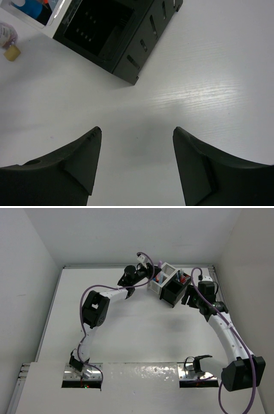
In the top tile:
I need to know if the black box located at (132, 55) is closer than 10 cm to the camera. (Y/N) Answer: N
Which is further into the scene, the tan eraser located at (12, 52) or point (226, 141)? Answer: tan eraser located at (12, 52)
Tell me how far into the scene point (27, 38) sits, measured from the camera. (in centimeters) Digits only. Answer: 39.9
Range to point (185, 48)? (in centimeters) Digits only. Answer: 32.6
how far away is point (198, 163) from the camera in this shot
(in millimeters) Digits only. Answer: 86
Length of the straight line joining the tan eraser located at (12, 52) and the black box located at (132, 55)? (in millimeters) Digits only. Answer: 329
